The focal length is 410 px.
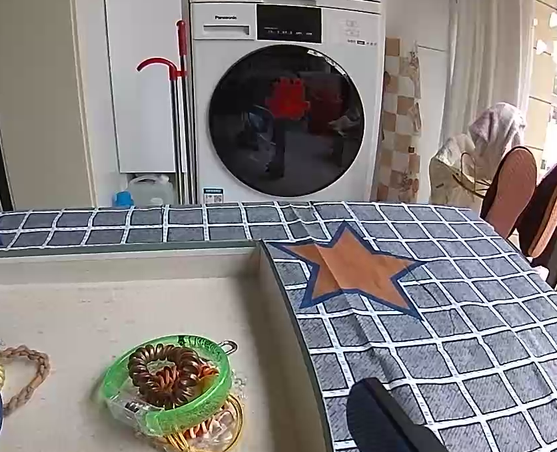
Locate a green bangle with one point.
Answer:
(188, 417)

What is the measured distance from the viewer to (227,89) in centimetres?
119.7

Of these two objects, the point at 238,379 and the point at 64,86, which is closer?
the point at 238,379

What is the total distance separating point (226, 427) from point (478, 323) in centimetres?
23.4

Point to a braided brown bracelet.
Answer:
[30,371]

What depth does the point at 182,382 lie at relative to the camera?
196 millimetres

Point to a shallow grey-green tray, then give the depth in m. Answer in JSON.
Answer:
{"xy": [290, 344], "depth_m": 0.250}

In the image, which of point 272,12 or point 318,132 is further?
point 318,132

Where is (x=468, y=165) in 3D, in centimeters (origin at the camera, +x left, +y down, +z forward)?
(-49.8, -16.1, 97.4)

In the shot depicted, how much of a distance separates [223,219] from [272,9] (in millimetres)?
921

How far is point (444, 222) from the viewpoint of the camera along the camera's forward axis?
49.5cm

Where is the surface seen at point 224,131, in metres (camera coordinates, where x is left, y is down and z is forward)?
(0.158, -0.296, 1.252)

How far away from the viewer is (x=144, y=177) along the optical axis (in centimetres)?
134.1

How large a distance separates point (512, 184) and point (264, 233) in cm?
68.0

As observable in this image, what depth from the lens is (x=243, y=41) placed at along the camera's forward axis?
44.98 inches

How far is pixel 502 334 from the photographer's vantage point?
0.998ft

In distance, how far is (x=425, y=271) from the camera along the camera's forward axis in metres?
0.387

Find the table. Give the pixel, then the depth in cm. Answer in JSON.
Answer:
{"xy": [484, 357], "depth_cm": 28.2}

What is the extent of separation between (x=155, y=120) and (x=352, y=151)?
2.124 feet

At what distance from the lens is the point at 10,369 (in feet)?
0.715

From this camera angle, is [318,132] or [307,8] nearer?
[307,8]
